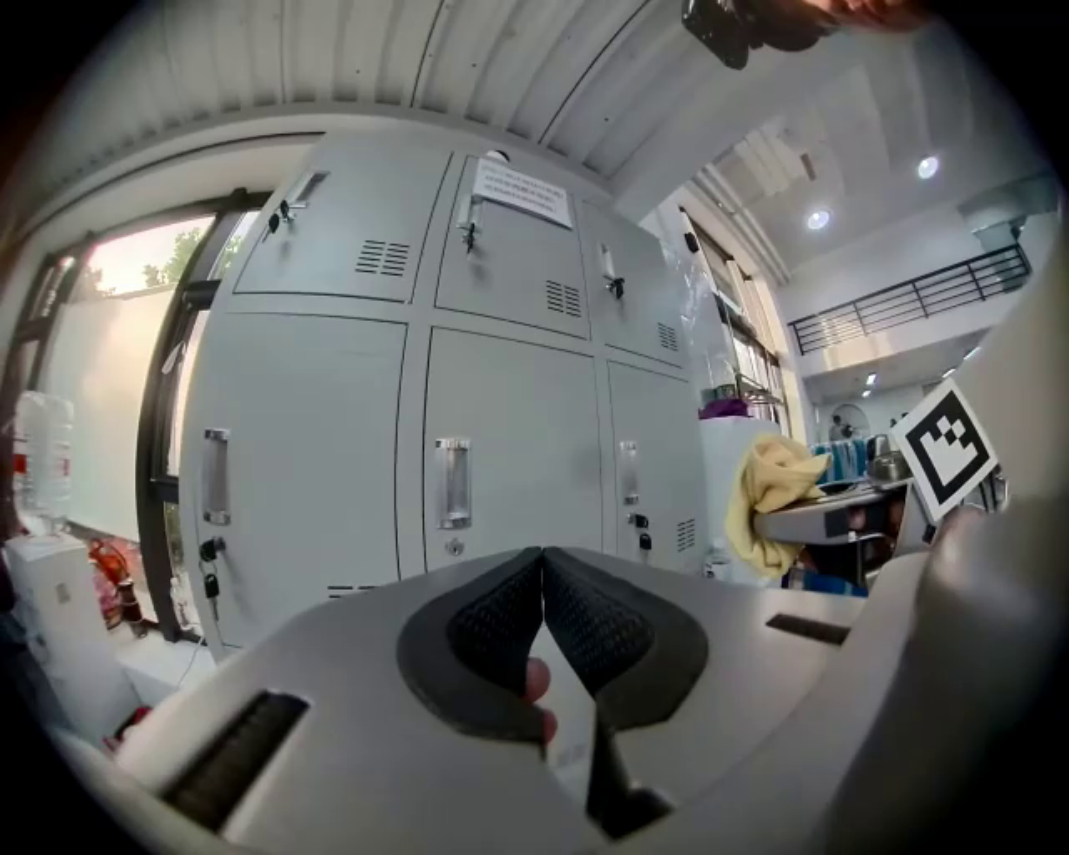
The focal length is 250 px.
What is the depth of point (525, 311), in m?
0.37
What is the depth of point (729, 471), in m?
0.49
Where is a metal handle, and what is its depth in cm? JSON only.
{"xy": [451, 453], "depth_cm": 29.4}
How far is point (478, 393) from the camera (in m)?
0.32
